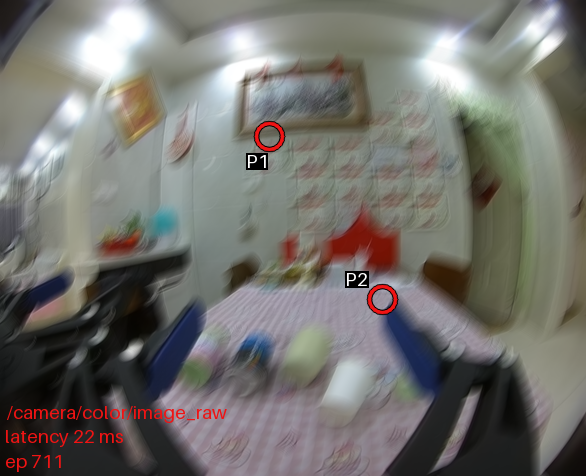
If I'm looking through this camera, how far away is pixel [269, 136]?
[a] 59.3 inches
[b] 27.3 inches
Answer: [a]
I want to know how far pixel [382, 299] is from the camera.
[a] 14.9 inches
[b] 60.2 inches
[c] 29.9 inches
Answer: [c]
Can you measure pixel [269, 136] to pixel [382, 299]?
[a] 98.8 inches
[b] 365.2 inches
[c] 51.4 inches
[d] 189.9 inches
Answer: [c]
